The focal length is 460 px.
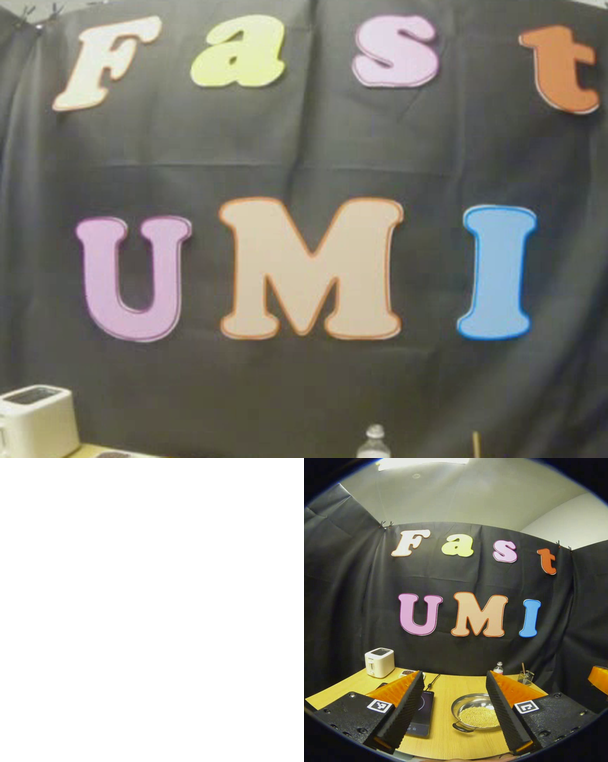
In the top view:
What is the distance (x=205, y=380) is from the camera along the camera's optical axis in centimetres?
91.0

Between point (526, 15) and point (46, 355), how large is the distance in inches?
60.34

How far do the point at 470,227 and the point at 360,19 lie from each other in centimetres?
61.6

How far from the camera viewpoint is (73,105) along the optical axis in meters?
1.04

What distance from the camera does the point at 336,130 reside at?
3.083 feet

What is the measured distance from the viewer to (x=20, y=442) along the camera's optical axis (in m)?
0.69

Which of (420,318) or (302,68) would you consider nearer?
(420,318)

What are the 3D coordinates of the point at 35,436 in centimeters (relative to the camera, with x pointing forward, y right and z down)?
(72.6, -57.9, 45.1)

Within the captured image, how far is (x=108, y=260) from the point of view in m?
0.97

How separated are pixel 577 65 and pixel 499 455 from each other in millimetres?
1055

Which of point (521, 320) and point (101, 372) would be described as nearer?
point (521, 320)

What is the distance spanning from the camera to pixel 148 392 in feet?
3.03

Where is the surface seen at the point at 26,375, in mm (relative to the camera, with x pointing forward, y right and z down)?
(957, -740, 389)

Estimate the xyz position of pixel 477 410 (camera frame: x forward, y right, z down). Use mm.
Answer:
(825, 364, 425)

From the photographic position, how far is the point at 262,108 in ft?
3.18

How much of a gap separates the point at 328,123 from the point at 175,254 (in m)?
0.45

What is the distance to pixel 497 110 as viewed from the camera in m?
0.89

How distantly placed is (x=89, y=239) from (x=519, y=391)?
1037mm

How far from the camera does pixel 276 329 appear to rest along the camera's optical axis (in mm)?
899

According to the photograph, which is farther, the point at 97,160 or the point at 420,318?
the point at 97,160

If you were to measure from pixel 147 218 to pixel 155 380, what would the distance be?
1.342 feet
